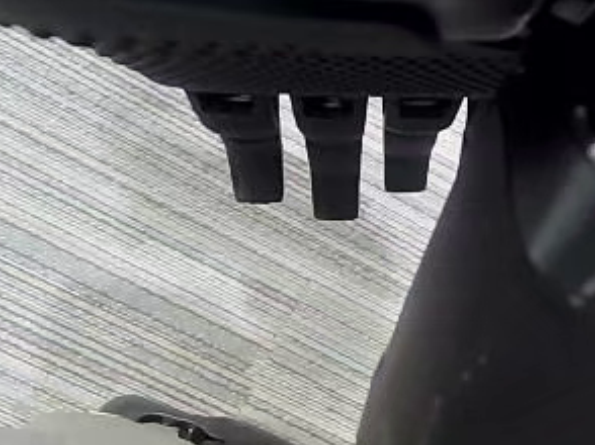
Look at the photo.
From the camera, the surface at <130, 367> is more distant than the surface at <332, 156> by 37 cm.
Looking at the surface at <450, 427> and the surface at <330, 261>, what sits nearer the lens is the surface at <450, 427>.
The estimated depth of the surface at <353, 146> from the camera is 19 cm.
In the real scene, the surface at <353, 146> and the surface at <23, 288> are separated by 45 cm, point to point.
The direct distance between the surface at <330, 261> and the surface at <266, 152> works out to 44 cm.
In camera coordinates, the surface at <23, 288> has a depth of 56 cm.
